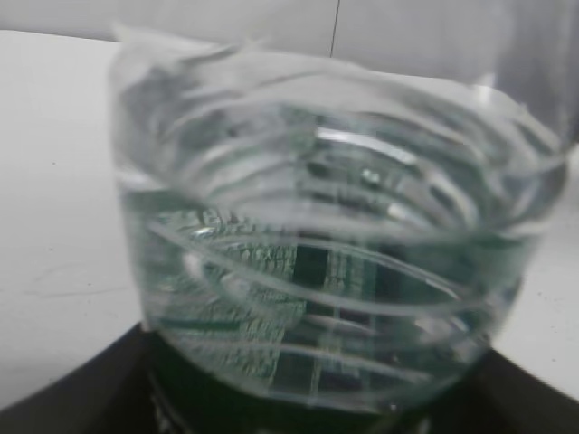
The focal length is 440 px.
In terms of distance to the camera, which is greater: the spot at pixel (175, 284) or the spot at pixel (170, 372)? spot at pixel (175, 284)
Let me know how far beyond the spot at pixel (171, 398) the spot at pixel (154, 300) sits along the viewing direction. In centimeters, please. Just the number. 6.8
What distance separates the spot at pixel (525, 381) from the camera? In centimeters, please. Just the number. 7.6
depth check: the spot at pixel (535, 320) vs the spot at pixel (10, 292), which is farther spot at pixel (535, 320)
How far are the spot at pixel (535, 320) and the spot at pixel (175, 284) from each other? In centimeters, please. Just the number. 14.9
